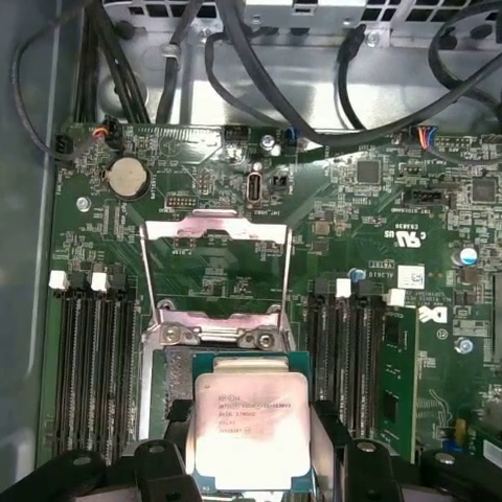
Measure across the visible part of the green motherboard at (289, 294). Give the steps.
Actual span ≈ 21.9 cm
Opposite edges: (51, 294), (494, 294)
Span in the image = 494 − 51 = 443 px
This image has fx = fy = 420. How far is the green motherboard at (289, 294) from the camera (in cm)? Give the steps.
Distance from the camera = focal length × actual span / span in the image = 420 × 21.9 / 443 = 20.8 cm
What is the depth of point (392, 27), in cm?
22.5
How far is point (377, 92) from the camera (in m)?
0.23
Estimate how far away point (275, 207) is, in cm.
21.2
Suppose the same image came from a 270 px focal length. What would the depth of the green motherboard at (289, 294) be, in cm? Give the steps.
Distance from the camera = focal length × actual span / span in the image = 270 × 21.9 / 443 = 13.3 cm
